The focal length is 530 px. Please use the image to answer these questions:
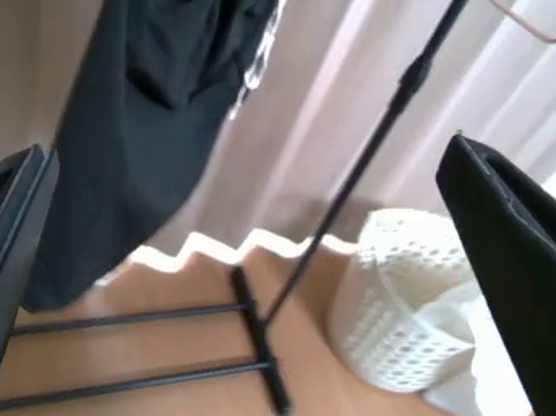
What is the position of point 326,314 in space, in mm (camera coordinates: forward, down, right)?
(1533, 294, 128)

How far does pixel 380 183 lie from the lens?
1.545m

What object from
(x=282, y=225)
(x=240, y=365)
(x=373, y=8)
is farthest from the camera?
(x=282, y=225)

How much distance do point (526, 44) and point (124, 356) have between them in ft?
3.839

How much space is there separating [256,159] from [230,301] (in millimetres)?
408

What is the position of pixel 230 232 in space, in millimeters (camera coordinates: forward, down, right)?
(1474, 64, -134)

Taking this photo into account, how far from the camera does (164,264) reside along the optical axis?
1.450 metres

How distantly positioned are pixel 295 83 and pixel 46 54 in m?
0.506

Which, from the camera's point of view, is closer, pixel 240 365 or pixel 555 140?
pixel 240 365

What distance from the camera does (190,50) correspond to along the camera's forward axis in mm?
499

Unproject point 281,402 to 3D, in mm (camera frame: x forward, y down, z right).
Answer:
(1279, 452, 3)

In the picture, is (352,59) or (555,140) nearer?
(352,59)

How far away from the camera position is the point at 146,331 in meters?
1.298

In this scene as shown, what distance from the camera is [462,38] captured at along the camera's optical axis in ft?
3.953

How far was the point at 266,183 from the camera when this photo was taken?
1318 mm

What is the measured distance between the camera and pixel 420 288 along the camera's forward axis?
1.593m

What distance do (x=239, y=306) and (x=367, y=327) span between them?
331 millimetres

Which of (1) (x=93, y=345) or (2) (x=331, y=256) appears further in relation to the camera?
(2) (x=331, y=256)

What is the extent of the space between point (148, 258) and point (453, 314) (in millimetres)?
769

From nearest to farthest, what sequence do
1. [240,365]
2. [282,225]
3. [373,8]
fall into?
[373,8] < [240,365] < [282,225]

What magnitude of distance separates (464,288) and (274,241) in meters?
0.543

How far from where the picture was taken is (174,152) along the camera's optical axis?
23.14 inches

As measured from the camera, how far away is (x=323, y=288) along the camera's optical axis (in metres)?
1.597
